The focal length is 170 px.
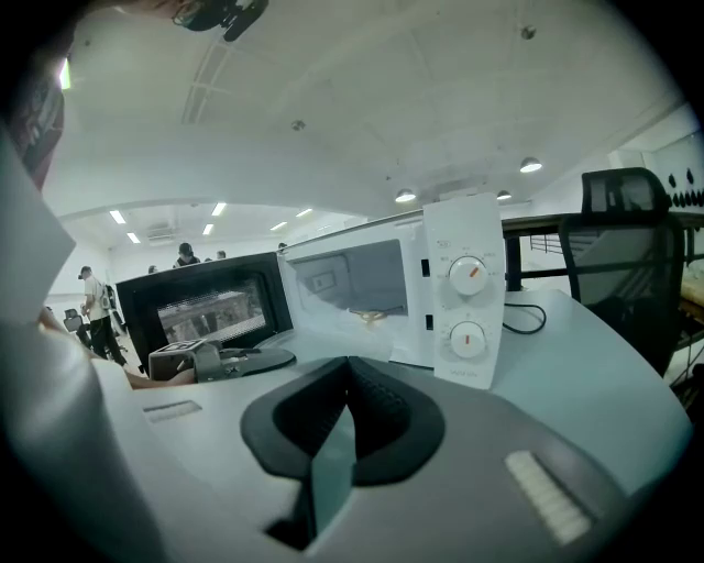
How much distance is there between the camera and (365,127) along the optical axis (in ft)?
7.761

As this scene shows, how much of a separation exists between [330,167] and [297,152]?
2.565 ft

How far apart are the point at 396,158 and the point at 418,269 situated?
4.143 metres

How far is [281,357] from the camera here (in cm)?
20.8

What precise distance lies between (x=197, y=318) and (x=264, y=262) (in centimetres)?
19.4

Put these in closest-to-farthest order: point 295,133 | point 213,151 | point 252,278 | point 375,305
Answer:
point 252,278
point 375,305
point 213,151
point 295,133

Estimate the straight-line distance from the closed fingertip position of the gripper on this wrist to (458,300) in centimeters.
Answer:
15.2

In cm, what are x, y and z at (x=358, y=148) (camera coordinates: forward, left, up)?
(285.9, -18.9, 257.0)

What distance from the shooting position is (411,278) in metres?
0.231

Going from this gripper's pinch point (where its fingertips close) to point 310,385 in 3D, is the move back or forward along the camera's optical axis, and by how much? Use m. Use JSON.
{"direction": "back", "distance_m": 0.036}

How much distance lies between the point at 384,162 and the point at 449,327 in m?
4.197

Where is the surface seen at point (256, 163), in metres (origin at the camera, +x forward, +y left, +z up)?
(2.234, 1.514, 1.883)

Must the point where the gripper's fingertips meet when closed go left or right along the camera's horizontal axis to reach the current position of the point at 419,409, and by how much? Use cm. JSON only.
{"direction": "right", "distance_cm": 3.5}

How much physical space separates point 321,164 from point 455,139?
2800 mm

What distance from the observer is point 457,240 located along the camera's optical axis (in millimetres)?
160

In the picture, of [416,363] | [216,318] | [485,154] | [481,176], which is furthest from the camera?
[481,176]

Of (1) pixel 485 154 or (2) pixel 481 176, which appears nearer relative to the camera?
(1) pixel 485 154

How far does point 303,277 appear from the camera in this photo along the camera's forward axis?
466 millimetres

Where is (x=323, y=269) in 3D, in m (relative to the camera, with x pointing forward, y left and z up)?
(0.549, 0.082, 0.024)

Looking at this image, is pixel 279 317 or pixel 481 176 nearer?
pixel 279 317

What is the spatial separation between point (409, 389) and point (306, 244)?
329 millimetres

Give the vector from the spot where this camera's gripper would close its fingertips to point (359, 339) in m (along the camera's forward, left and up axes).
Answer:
(0.230, -0.029, -0.077)

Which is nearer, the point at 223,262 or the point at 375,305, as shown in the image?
the point at 223,262

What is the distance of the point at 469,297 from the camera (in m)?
0.164

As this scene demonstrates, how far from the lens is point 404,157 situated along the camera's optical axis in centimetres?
319.9

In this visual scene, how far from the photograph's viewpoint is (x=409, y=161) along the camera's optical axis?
3306 millimetres

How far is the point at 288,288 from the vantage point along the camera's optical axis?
40.8 cm
